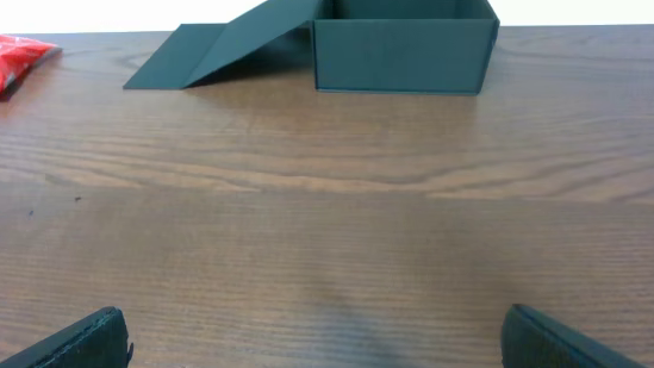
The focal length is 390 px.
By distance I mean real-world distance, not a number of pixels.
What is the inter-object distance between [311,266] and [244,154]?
144 millimetres

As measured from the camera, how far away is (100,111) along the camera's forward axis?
0.429 meters

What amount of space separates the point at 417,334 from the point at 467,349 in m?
0.029

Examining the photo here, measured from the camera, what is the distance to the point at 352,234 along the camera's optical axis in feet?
0.965

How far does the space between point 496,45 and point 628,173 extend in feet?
0.830

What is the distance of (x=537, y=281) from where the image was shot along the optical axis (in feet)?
0.858

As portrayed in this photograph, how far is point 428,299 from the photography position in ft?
0.830

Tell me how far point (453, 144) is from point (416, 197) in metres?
0.082

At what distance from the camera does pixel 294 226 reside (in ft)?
0.984

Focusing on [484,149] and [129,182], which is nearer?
[129,182]

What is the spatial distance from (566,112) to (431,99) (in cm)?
13.3

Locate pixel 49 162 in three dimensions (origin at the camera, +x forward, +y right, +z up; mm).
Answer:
(364, -273, 21)

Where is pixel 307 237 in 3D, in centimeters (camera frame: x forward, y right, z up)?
(29.2, -1.5, -4.1)

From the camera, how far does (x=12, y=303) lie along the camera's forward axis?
253mm

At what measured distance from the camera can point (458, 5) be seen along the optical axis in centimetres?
53.6

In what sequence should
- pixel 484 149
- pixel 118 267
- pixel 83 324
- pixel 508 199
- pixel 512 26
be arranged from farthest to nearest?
pixel 512 26 → pixel 484 149 → pixel 508 199 → pixel 118 267 → pixel 83 324

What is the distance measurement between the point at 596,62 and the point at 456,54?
20.8cm

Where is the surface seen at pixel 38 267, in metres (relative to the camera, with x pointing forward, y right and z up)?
(0.275, -0.215, -0.062)

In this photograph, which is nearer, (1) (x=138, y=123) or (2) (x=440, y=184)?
(2) (x=440, y=184)

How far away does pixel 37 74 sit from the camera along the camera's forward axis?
50.0 cm

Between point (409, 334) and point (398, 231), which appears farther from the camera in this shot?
point (398, 231)

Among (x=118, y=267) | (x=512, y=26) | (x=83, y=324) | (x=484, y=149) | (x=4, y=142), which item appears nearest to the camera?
(x=83, y=324)

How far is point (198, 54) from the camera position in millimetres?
525
